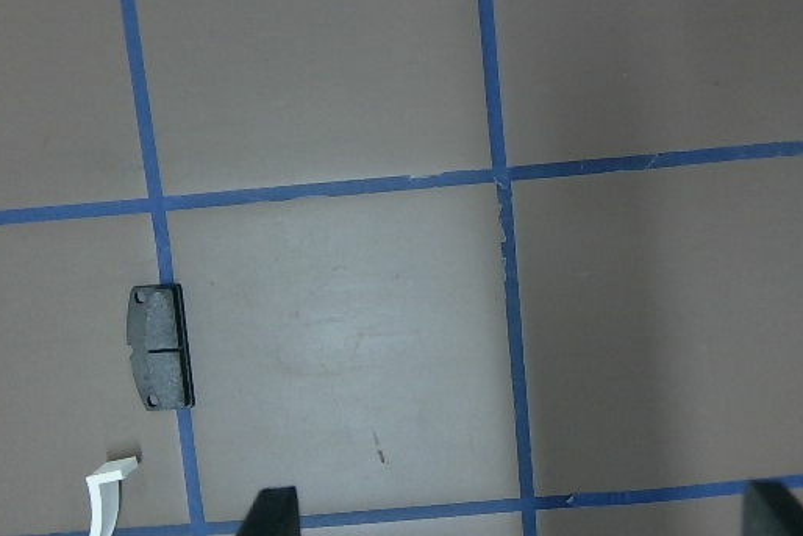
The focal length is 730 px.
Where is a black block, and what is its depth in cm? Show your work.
Location: (161, 347)
Opposite edges: (151, 285), (165, 410)
Span in pixels = √((165 - 151)² + (410 - 285)²) = 126 px
Real span ≈ 9.0 cm
Depth = focal length · real span / span in pixels = 730 · 9.0 / 126 = 52.1 cm
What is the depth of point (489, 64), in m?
0.489
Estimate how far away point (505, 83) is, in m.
0.491
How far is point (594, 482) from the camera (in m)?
0.534
